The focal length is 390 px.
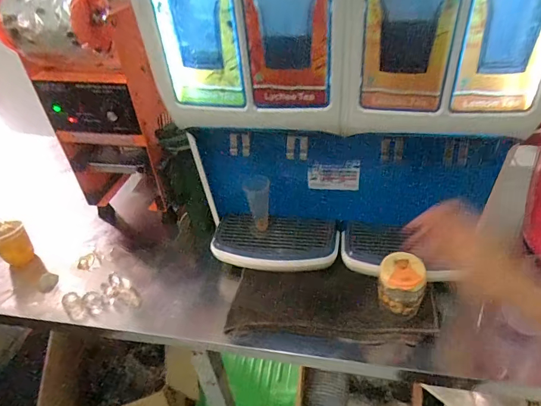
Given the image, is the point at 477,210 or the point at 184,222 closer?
the point at 477,210

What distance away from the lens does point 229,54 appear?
530mm

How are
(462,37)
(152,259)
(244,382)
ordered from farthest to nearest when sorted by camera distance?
(244,382) → (152,259) → (462,37)

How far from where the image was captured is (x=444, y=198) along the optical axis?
2.404 feet

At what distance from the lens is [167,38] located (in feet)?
1.770

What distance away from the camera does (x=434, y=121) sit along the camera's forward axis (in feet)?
1.742

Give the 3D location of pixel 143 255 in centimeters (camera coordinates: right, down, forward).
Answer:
(-28.9, 12.0, 91.4)

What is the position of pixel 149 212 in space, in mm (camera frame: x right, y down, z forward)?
(-284, 23, 948)

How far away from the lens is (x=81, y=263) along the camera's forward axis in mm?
878

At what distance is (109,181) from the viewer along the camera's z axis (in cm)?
93.0

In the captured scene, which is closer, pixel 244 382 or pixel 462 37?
pixel 462 37

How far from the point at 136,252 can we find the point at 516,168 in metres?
0.995

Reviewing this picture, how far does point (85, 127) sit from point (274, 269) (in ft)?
1.585

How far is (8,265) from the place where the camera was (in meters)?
0.882

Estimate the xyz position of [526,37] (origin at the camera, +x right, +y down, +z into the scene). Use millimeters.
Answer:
(314, -203, 454)

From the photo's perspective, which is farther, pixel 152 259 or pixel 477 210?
pixel 152 259

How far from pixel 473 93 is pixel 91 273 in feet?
2.690

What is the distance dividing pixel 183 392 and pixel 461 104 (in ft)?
3.310

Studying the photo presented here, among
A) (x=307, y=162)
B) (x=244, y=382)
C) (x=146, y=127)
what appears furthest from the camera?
(x=244, y=382)

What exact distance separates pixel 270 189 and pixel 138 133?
11.33 inches

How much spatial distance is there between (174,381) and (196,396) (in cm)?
7.6

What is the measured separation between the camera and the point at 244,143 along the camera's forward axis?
706 millimetres

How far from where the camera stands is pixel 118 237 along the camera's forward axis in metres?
0.930
